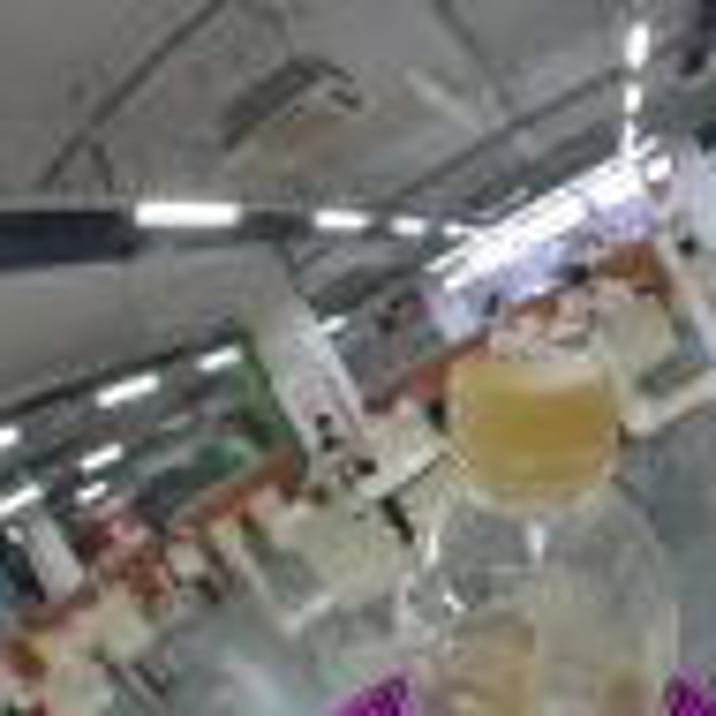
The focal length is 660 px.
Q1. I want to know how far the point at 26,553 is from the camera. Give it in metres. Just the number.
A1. 6.86

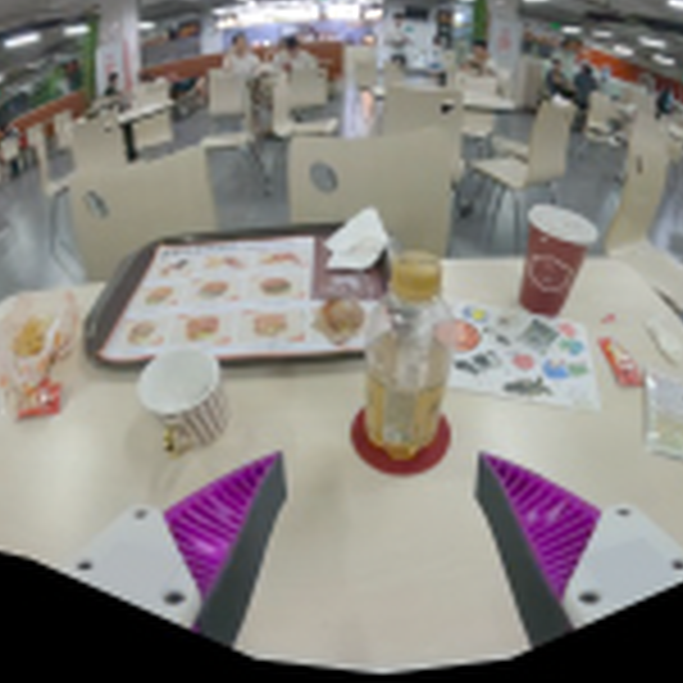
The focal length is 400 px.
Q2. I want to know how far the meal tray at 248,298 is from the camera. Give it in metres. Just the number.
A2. 0.50

